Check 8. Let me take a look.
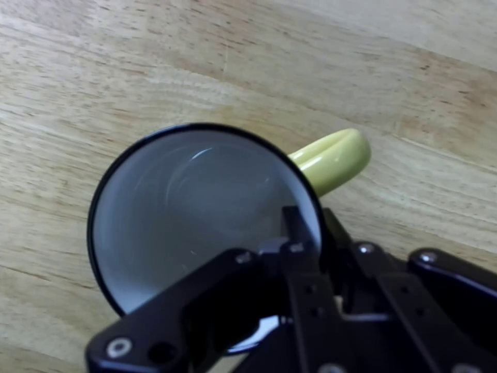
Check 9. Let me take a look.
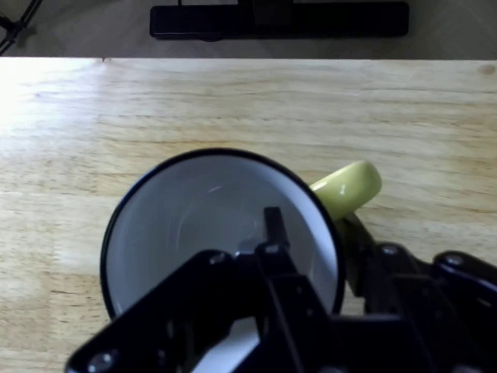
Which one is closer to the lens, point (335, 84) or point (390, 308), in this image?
Point (390, 308)

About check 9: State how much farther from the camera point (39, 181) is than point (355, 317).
~0.146 m

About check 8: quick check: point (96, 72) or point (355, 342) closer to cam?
Point (355, 342)

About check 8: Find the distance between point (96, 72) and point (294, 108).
~0.121 m

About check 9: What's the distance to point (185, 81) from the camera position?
~0.236 m

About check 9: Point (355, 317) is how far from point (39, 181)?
~0.222 m

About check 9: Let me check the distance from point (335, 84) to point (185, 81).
~0.092 m

